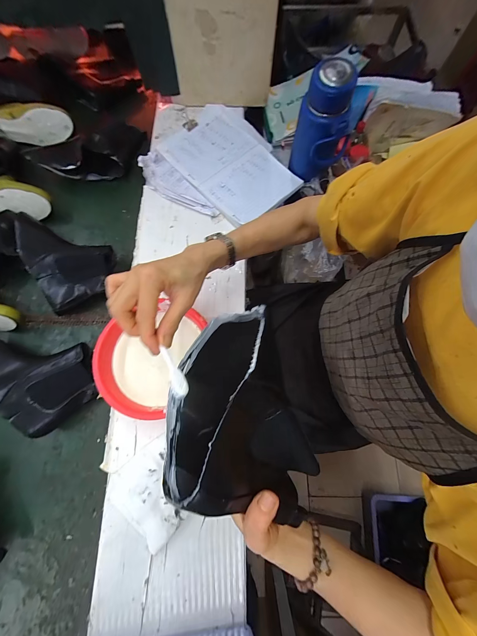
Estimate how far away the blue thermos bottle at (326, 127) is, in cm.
50.5
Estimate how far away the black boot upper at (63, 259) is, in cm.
52.3
